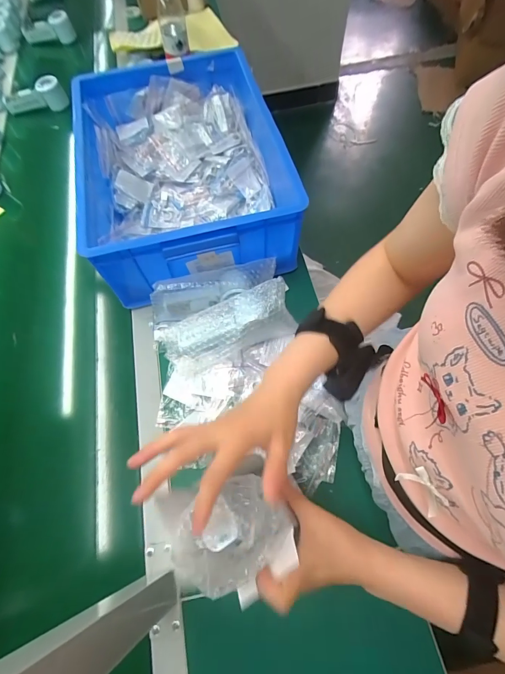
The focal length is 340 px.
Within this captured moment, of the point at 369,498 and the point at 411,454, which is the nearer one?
the point at 411,454

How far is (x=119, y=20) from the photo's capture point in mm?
1052

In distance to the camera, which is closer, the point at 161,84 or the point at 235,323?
the point at 235,323

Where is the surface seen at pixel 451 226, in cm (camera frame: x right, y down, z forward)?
(14.5, -8.0, 24.8)

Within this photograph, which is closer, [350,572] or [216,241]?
[350,572]

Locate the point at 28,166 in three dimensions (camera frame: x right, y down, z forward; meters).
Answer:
(-0.610, -0.465, 0.931)

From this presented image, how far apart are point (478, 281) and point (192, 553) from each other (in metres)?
0.26

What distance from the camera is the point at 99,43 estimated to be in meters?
0.98

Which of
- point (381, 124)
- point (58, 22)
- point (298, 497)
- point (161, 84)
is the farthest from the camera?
point (381, 124)

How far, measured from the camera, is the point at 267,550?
0.28m

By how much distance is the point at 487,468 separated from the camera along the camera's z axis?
0.20 meters

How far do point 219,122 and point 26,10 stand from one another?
38.19 inches

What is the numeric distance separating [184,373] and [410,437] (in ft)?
1.13

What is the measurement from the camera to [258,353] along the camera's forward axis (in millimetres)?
562

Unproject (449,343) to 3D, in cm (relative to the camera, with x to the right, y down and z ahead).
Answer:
(12.3, 0.4, 21.4)

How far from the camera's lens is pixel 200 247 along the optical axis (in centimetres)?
51.1

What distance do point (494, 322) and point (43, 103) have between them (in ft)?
3.62

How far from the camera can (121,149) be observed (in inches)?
27.30

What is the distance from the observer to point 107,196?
0.66 m

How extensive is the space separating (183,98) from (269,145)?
0.24 meters

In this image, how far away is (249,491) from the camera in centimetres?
28.7

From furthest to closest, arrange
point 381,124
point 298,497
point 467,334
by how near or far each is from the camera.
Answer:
point 381,124
point 298,497
point 467,334

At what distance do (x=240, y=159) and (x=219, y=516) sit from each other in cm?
64.4
